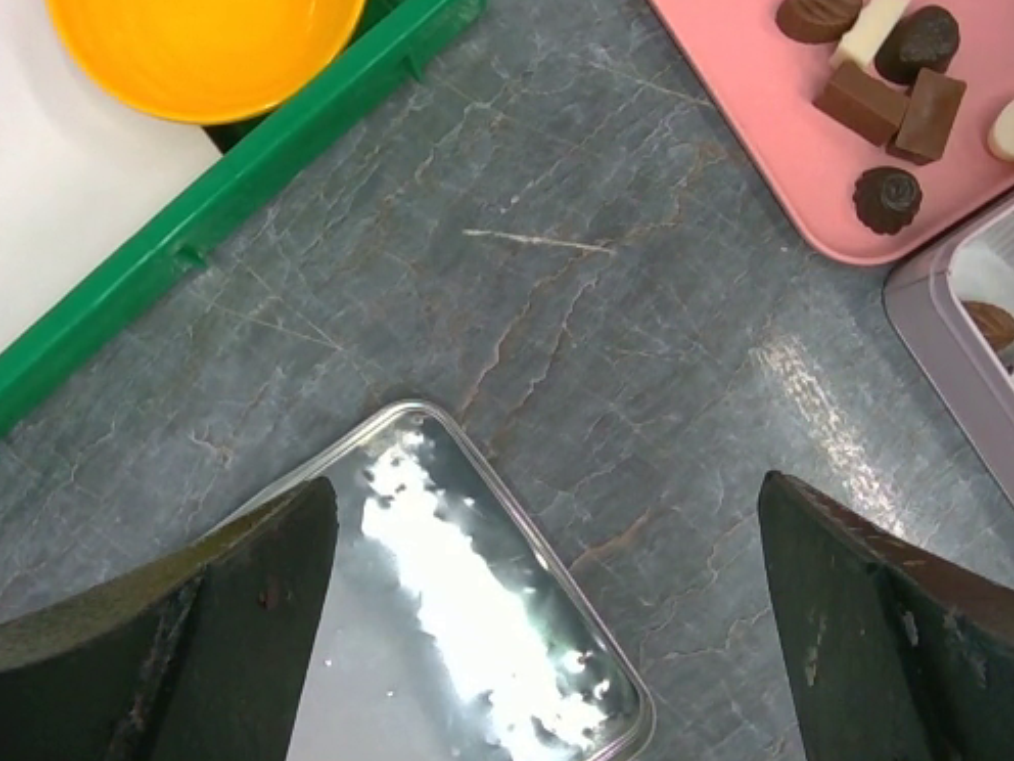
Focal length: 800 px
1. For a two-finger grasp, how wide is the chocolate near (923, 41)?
2.8 cm
